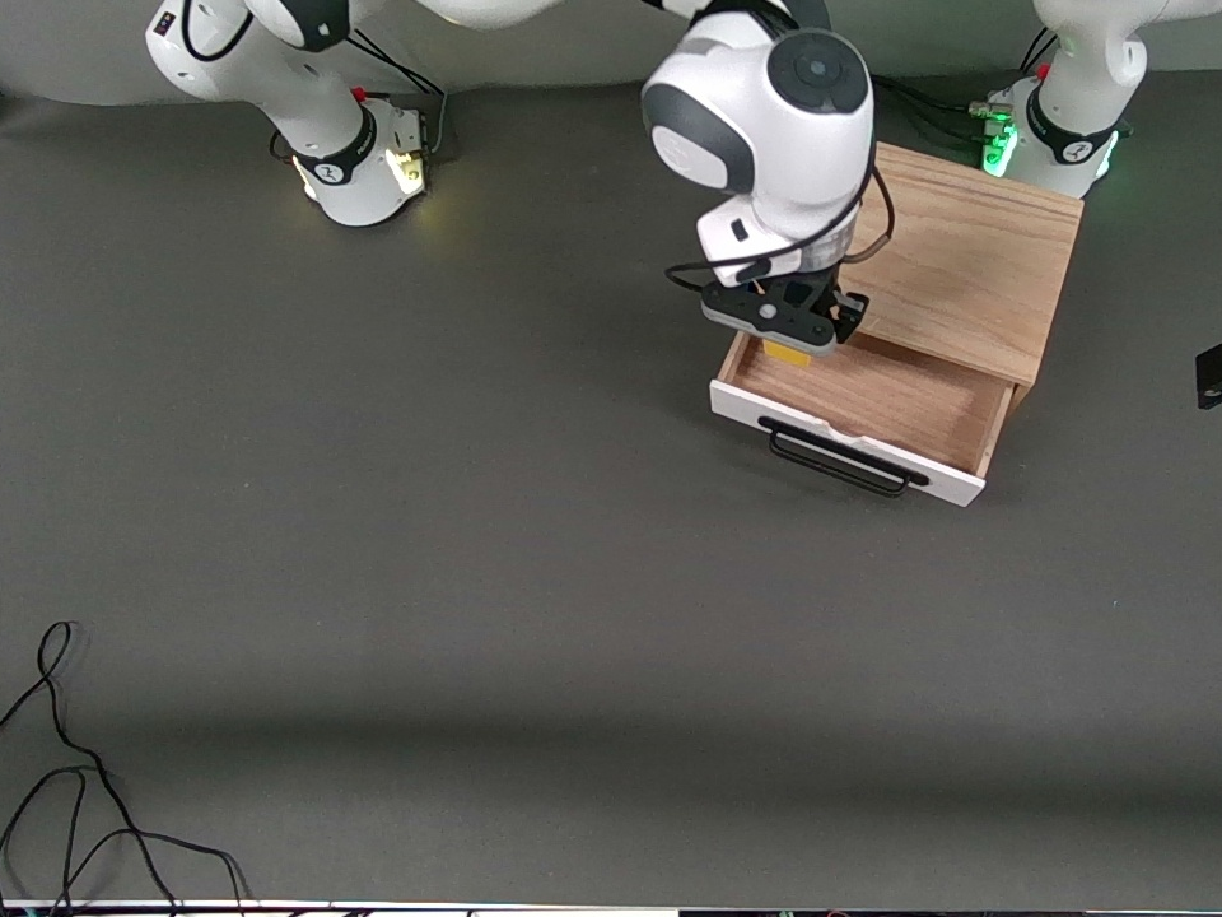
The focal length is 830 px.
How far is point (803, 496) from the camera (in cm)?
108.9
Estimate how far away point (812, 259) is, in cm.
67.3
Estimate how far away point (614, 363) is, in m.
1.170
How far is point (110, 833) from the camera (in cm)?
97.5
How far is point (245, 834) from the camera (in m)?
0.971
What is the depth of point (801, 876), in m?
0.934
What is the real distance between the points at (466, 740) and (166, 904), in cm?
37.7
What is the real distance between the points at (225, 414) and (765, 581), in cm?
78.8
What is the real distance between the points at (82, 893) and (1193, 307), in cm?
159.0
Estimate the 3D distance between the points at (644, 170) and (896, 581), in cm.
71.5
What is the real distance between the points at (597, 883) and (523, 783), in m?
0.139
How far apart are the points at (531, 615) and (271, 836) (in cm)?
38.6
